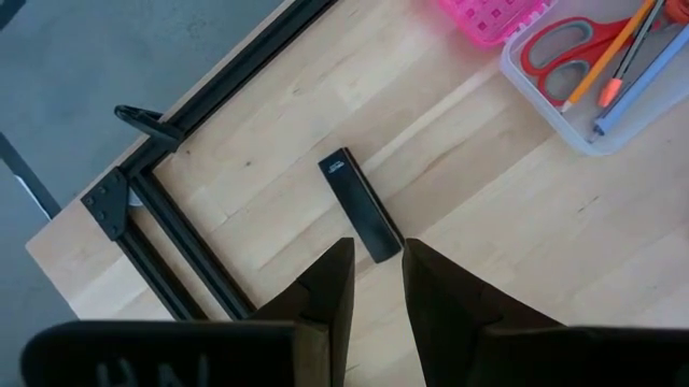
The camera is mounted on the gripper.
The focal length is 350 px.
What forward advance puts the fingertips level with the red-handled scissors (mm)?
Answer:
258 mm.
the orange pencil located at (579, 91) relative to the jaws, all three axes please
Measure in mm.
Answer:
Right 208 mm, then up 37 mm, then forward 245 mm.
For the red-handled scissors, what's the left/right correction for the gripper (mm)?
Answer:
Right 210 mm.
